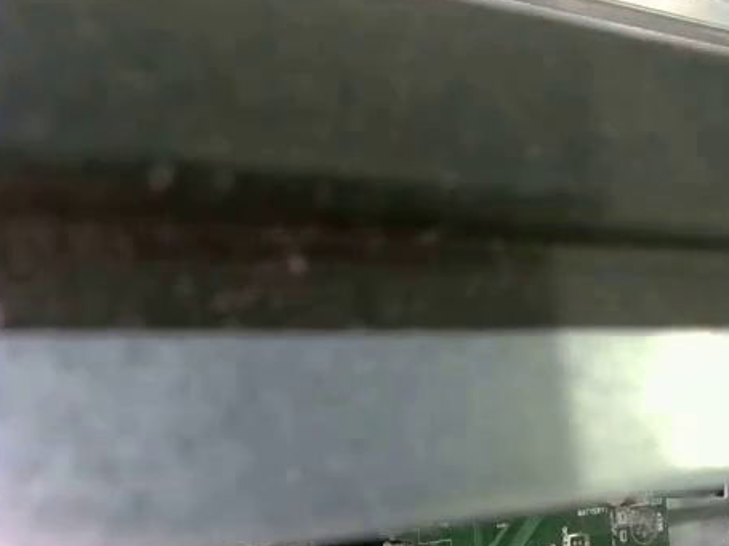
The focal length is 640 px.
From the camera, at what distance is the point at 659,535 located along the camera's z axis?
0.226 metres

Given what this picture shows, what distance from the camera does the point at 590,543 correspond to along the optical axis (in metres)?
0.213

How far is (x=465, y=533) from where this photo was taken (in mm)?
193

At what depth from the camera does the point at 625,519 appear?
0.221 meters

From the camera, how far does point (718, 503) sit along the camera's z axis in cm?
26.1

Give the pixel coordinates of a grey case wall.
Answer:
[313,407]

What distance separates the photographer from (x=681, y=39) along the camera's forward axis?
0.307 meters

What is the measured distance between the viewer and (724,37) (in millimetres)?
322

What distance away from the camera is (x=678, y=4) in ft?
1.011
